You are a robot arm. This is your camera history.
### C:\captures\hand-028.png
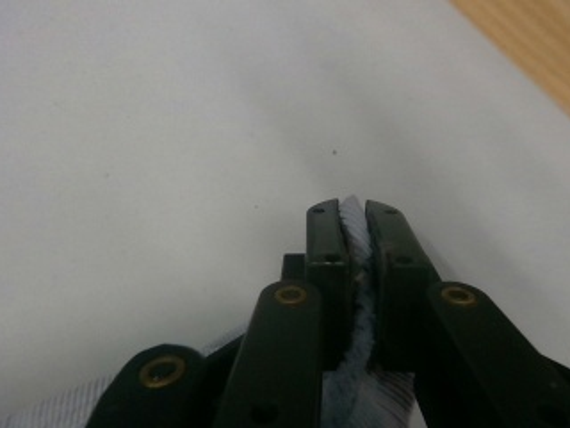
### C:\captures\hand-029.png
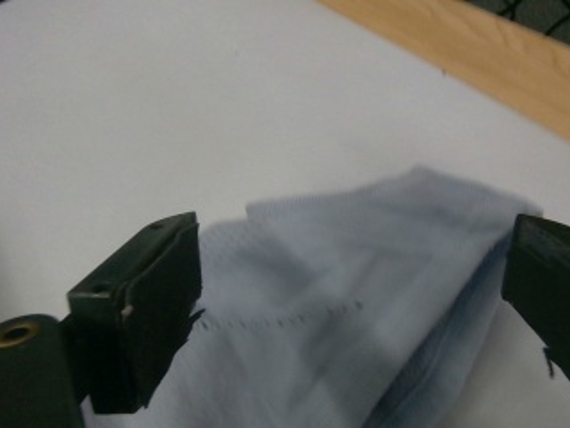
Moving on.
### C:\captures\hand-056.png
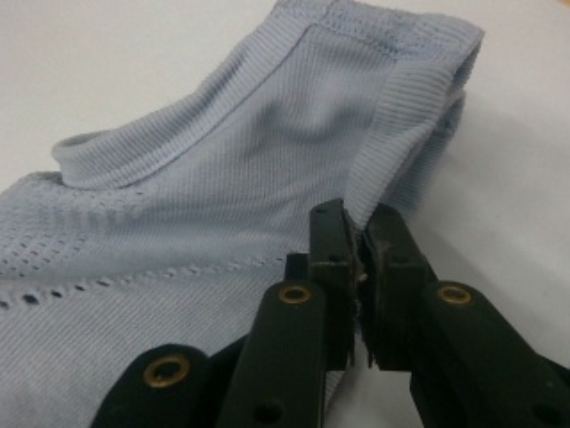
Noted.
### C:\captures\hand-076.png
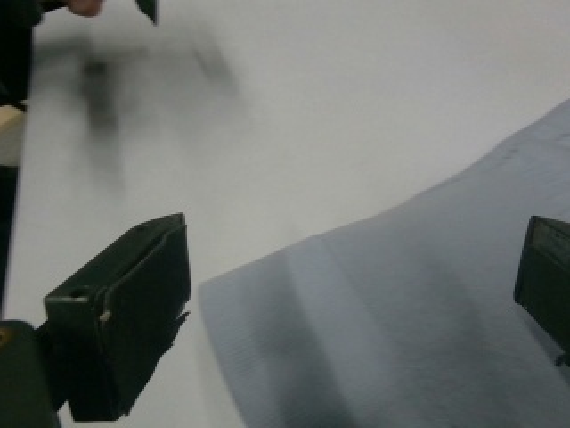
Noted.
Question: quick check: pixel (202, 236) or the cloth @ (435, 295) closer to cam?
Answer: The cloth @ (435, 295).

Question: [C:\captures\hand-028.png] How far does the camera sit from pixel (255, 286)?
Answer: About 12.5cm.

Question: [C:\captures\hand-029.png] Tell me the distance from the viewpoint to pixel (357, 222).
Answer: About 18.9cm.

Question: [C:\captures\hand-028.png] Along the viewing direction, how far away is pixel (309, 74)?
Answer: About 15.0cm.

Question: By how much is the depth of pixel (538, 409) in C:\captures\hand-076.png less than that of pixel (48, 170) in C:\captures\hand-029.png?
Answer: 13.6cm.

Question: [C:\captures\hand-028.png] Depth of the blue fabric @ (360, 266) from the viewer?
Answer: About 8.7cm.

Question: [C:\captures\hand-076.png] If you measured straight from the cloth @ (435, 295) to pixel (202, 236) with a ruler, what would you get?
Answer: About 12.6cm.

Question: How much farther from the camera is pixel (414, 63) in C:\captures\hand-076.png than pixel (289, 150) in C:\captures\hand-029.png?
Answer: 5.1cm.

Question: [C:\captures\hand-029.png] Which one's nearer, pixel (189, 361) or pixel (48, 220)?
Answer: Pixel (189, 361).

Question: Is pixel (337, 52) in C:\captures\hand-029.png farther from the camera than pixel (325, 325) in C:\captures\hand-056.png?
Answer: Yep.

